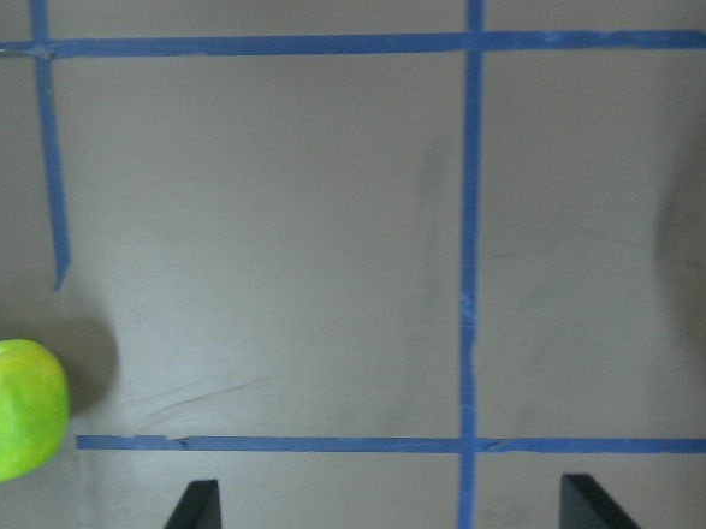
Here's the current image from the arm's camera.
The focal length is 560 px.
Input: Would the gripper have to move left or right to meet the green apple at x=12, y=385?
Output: left
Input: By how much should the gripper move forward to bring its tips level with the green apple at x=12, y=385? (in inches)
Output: 5.6
